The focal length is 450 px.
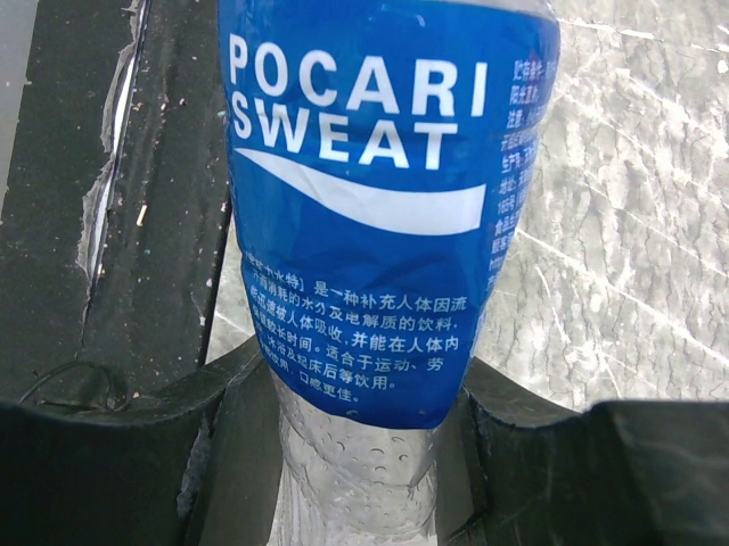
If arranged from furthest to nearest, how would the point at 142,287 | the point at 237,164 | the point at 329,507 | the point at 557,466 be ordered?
the point at 142,287
the point at 329,507
the point at 237,164
the point at 557,466

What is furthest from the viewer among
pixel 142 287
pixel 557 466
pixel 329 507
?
pixel 142 287

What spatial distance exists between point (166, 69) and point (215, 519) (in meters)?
0.24

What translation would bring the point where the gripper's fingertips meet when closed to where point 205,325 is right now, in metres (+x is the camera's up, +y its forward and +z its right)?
(-0.011, 0.090, -0.084)

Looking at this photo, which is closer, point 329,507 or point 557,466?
point 557,466

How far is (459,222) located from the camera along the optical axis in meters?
0.06

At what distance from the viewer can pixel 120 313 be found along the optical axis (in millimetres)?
237

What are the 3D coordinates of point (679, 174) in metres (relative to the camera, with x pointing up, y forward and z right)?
(0.054, 0.248, 0.172)

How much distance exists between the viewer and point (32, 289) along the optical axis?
0.766 feet

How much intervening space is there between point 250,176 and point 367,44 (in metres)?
0.03

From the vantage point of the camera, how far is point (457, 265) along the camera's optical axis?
6.1 centimetres

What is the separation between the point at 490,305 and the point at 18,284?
0.825 ft

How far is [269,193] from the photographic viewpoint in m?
0.06

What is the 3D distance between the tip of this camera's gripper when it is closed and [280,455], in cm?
4.6

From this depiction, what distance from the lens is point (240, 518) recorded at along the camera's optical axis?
0.290 feet

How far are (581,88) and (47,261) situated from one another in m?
0.30

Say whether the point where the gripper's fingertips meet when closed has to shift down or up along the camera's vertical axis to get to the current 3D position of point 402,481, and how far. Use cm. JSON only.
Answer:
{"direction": "down", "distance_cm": 2.1}

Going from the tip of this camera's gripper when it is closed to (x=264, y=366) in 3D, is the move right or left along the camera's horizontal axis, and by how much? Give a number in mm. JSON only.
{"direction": "left", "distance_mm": 20}

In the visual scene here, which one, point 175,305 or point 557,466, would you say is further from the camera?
point 175,305

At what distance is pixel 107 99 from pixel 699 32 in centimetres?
32.8

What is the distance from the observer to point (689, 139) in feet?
0.82

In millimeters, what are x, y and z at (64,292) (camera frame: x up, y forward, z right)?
(-12, 234, -163)

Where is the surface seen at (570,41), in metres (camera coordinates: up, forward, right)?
(0.128, 0.248, 0.110)

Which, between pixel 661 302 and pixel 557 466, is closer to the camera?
pixel 557 466

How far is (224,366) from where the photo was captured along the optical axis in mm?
98

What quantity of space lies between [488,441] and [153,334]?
0.729 ft

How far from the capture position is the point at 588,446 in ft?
0.13
